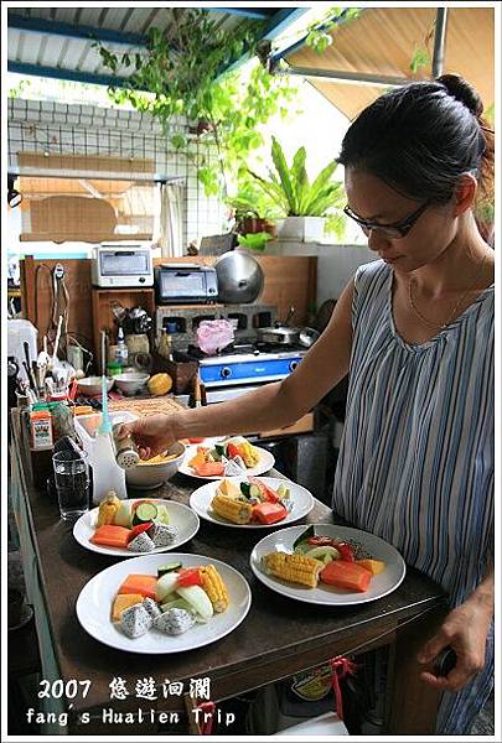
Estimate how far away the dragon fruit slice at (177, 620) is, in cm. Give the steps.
Opposite edges: (153, 622), (195, 622)
Real size ≈ 5.8 cm
Size in pixels = 195 − 153 = 42 px
Focal length ≈ 580 px
Depth = focal length × real size ÷ size in pixels = 580 × 5.8 ÷ 42 = 80.1 cm
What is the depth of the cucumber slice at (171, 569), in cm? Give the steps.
Opposite edges: (157, 573), (182, 565)
Real size ≈ 4.3 cm
Size in pixels = √((182 − 157)² + (573 − 565)²) = 26 px
Depth = focal length × real size ÷ size in pixels = 580 × 4.3 ÷ 26 = 95.9 cm
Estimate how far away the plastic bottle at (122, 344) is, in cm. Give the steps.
Opposite edges: (122, 327), (122, 367)
Real size ≈ 19.1 cm
Size in pixels = 367 − 327 = 40 px
Depth = focal length × real size ÷ size in pixels = 580 × 19.1 ÷ 40 = 276.9 cm
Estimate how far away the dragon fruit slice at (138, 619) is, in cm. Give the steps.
Opposite edges: (121, 631), (148, 612)
Real size ≈ 4.7 cm
Size in pixels = √((148 − 121)² + (631 − 612)²) = 33 px
Depth = focal length × real size ÷ size in pixels = 580 × 4.7 ÷ 33 = 82.6 cm
